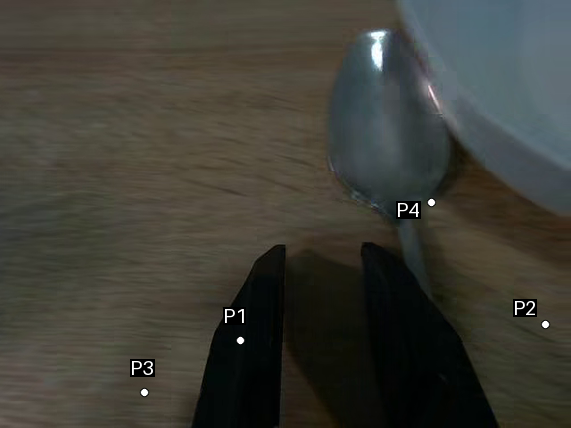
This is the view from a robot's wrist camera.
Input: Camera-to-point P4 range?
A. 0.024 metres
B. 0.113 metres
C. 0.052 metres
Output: B
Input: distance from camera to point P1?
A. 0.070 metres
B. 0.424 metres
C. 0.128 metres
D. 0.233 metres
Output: A
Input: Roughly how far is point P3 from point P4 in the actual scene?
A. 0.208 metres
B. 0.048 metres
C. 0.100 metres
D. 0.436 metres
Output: C
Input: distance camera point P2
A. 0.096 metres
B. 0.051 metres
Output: A
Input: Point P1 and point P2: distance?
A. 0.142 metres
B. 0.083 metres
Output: B
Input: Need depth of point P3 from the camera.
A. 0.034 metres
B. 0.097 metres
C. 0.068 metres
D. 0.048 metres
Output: B
